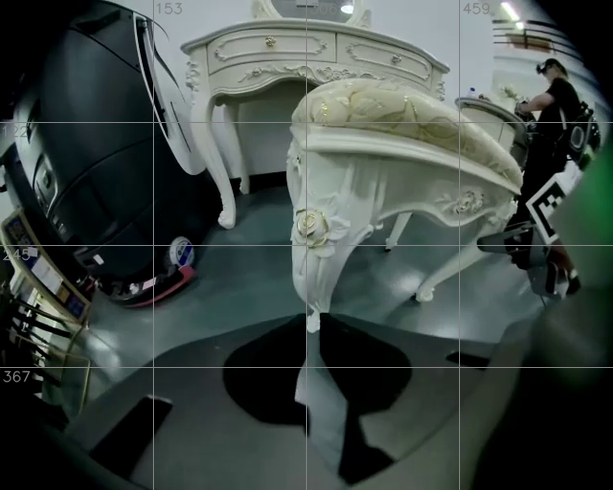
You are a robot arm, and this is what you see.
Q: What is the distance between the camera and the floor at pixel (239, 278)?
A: Close to 45.9 cm.
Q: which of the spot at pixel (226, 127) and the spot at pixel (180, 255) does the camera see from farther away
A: The spot at pixel (226, 127) is more distant.
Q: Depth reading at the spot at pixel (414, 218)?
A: Its depth is about 68.7 cm.
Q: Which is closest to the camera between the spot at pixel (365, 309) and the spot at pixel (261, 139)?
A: The spot at pixel (365, 309) is the nearer one.
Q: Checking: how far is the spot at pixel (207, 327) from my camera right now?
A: Estimated at 33.9 cm.
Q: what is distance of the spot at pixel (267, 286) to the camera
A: 44.2 cm from the camera.
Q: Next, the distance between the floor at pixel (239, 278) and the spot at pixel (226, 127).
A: I'd say 79.7 cm.
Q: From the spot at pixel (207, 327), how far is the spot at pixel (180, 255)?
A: That's roughly 26.4 cm.
